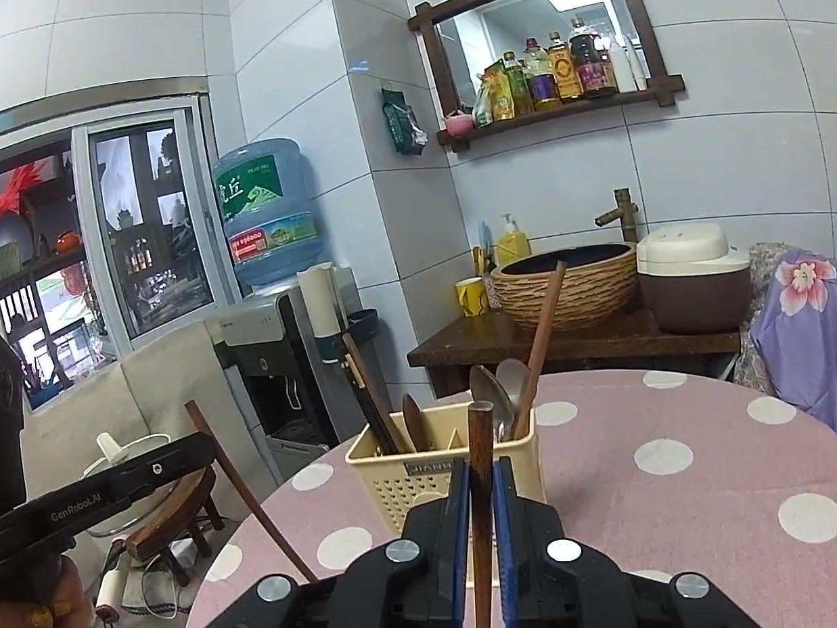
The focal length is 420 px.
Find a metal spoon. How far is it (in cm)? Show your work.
Position in the image: (484, 384)
Edges: (474, 366), (509, 431)
Apparent span = sqrt((509 - 474)^2 + (431 - 366)^2) = 74 px
Real span: about 5.6 cm
Depth = focal length * real span / apparent span = 420 * 5.6 / 74 = 31.8 cm
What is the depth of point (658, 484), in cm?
40.0
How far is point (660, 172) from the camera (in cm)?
101.3
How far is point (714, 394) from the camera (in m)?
0.524
